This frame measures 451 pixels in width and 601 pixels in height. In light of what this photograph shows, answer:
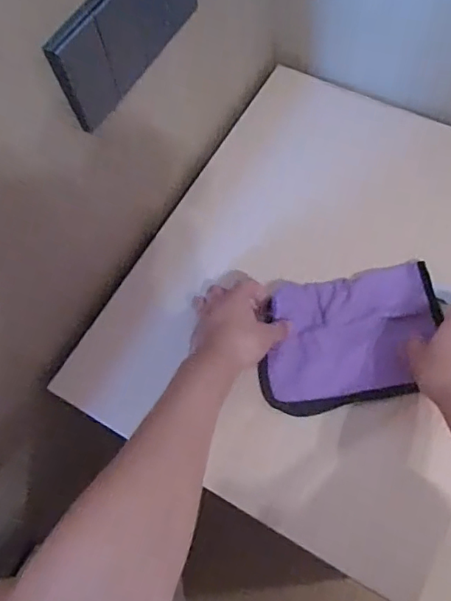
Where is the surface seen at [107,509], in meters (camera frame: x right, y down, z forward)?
(-0.060, 0.106, 0.278)

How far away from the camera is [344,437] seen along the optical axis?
516 millimetres

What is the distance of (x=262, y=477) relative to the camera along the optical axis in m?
0.504

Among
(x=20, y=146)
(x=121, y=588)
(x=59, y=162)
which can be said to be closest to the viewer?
(x=121, y=588)

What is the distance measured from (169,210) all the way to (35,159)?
0.205 meters

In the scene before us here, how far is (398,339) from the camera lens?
1.756ft

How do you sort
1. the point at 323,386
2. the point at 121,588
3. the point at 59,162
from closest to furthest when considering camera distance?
the point at 121,588 < the point at 59,162 < the point at 323,386

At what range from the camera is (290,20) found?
63.9 centimetres

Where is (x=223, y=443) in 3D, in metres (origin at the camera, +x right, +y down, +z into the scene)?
(-0.002, 0.136, 0.514)

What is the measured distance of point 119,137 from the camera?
52.8 centimetres

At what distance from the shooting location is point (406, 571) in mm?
467

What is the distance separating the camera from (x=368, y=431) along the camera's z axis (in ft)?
1.691

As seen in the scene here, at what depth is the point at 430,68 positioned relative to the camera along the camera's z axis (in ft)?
2.119

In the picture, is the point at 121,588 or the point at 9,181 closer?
the point at 121,588

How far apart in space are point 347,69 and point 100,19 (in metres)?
0.388

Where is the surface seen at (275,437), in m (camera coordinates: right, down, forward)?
(0.049, 0.132, 0.517)

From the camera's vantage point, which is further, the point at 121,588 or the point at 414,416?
the point at 414,416

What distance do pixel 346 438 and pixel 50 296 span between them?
12.53 inches

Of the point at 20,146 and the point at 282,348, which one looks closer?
the point at 20,146

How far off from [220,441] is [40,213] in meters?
0.267

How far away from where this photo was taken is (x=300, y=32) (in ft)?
2.129

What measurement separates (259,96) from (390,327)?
345 mm

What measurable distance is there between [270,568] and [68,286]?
64.9 cm
